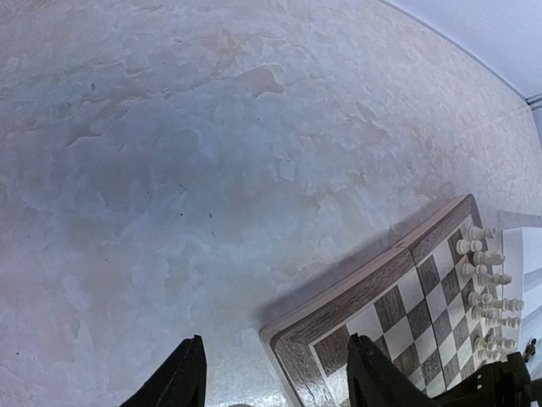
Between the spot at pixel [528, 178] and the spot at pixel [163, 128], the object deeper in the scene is the spot at pixel [528, 178].
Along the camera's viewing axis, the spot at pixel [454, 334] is 0.255 metres out.
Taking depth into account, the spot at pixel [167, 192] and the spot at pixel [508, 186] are 0.521 metres apart.
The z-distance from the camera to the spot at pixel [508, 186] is 0.402 metres.
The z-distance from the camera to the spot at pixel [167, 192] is 0.196 metres.
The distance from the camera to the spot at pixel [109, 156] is 0.183 metres.
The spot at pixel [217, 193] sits 0.210 metres from the camera.
